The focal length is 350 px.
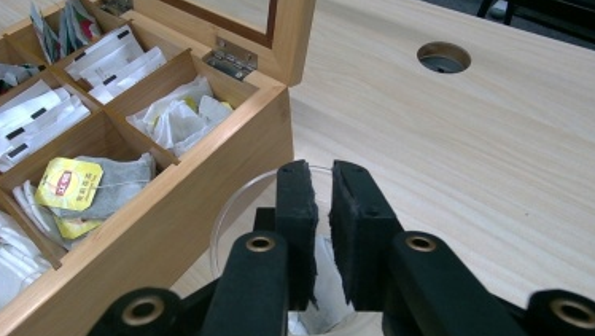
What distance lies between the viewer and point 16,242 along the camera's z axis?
16.8 centimetres

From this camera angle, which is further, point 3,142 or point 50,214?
point 3,142

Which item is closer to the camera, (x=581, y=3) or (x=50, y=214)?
(x=50, y=214)

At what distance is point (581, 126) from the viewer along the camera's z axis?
11.00 inches

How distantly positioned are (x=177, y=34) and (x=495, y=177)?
9.97 inches

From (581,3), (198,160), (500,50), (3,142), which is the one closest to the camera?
(198,160)

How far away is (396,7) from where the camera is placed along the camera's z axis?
1.292 ft

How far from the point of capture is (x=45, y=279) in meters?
0.145

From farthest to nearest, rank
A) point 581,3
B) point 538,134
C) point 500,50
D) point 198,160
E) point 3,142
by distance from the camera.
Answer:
point 581,3 → point 500,50 → point 538,134 → point 3,142 → point 198,160

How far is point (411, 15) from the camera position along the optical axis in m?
0.383

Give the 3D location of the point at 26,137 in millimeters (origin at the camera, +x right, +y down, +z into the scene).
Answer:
(-167, -19, 207)

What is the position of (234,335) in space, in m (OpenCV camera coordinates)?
(-0.009, 0.023, 0.047)

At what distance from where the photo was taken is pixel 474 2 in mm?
1504

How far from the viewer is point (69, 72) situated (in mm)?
241

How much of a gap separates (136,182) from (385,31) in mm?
298

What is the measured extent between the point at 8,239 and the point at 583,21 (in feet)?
3.496

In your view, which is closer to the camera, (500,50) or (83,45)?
(83,45)

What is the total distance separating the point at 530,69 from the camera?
0.322m

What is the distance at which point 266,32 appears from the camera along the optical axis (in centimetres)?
20.6

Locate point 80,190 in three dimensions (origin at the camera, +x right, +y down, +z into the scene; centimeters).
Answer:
(-12.1, 1.2, 18.9)

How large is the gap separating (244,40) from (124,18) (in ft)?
0.386

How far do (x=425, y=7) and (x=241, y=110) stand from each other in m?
0.301

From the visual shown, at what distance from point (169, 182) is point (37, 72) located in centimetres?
14.7
